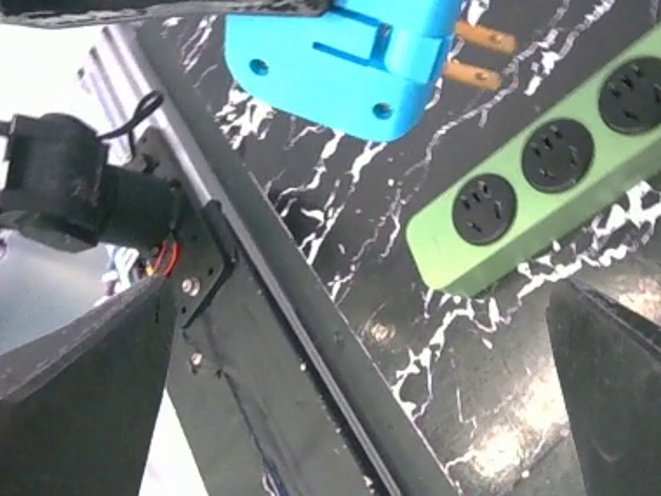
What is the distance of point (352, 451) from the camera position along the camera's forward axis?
40.3 centimetres

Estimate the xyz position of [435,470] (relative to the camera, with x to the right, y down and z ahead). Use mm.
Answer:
(56, 117, 365)

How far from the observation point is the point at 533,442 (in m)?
0.328

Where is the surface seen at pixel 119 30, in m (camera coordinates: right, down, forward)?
(-0.231, -0.238, 0.743)

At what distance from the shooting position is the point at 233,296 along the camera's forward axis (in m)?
0.506

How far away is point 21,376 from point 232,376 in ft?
1.329

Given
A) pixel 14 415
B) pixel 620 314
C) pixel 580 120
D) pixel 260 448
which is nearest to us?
pixel 14 415

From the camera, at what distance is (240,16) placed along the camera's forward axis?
6.72 inches

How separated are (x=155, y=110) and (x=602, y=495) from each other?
1.947 ft

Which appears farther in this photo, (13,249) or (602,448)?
(13,249)

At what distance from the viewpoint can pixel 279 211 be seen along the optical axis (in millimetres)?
493

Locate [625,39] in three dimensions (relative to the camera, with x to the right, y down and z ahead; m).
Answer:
(0.149, -0.106, 0.330)

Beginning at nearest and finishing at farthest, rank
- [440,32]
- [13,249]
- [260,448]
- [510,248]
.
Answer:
1. [440,32]
2. [510,248]
3. [260,448]
4. [13,249]

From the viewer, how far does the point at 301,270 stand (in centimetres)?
46.6

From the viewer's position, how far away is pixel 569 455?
1.034ft

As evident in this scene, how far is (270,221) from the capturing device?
1.637 ft

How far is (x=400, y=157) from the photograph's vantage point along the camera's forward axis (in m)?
0.422

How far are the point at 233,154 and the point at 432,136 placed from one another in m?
0.197

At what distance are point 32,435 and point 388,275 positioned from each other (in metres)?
0.330

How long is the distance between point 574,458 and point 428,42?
230mm

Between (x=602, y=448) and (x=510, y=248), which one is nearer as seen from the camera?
(x=602, y=448)

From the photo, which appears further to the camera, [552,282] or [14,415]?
[552,282]

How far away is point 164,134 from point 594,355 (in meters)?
0.554
